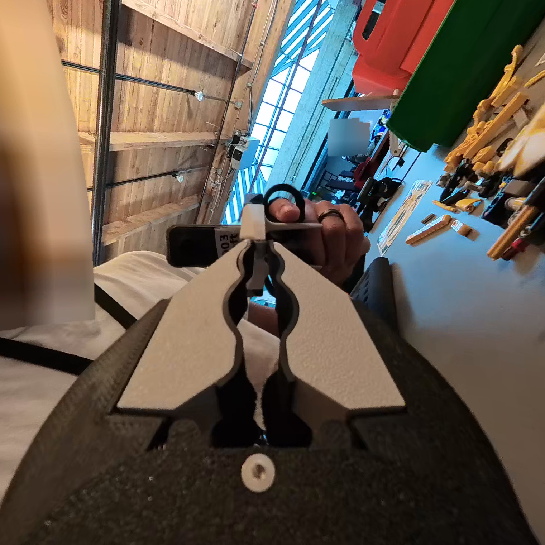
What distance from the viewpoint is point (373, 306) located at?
31.3 centimetres

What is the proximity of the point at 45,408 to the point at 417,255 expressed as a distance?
15.47 inches

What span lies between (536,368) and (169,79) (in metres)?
4.616

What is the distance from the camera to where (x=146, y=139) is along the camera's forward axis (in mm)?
3590

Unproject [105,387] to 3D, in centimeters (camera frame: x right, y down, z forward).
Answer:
(-3.9, 2.7, 6.6)

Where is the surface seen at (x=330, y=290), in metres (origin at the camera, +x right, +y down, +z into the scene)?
(0.020, 0.007, 0.100)

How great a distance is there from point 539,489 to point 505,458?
0.65 inches

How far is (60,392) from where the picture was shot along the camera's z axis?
0.248 meters

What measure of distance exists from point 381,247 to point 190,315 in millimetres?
508

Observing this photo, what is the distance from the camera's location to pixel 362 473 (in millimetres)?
50

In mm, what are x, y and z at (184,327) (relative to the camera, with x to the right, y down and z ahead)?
(-26, 16, 83)

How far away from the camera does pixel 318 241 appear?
9.55 inches

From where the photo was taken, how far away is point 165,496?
0.046 m

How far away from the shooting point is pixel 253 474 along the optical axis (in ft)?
0.168

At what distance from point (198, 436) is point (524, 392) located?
0.139m

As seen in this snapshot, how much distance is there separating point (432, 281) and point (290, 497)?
25.9 centimetres

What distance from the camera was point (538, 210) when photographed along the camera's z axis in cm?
11.8

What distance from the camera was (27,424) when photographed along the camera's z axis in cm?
22.5
